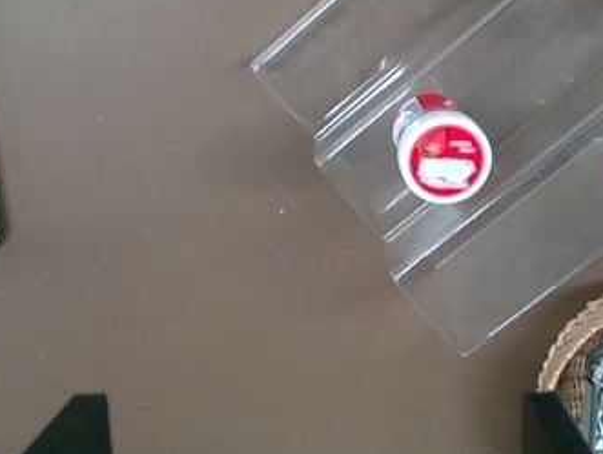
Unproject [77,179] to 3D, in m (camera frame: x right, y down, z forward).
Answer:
(-0.179, -0.039, 0.598)

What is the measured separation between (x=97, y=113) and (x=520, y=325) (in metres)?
0.394

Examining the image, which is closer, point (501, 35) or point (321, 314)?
point (501, 35)

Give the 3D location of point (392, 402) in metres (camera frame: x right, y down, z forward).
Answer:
(0.081, 0.154, 0.656)

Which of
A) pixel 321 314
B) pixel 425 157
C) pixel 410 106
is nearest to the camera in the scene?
pixel 425 157

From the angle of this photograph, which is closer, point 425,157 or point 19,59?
point 425,157

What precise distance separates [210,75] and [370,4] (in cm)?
13.6

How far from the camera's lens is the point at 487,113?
22.00 inches

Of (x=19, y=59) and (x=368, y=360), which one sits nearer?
(x=19, y=59)

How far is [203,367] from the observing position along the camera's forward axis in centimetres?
65.3

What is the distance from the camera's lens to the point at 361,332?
633 millimetres

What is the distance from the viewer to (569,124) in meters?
0.545

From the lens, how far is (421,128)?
376 mm

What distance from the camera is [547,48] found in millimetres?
538

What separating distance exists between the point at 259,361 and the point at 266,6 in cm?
30.4

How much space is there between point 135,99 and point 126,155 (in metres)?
0.047

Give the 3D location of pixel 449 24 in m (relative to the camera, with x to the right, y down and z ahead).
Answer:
(0.113, -0.155, 0.535)

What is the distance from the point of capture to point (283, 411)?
0.665m

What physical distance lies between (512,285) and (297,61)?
0.233 m

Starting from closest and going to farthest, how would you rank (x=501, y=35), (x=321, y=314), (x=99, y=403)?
(x=99, y=403) → (x=501, y=35) → (x=321, y=314)

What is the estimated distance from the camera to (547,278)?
520mm

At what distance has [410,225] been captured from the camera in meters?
0.538

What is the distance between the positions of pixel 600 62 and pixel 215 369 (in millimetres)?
411
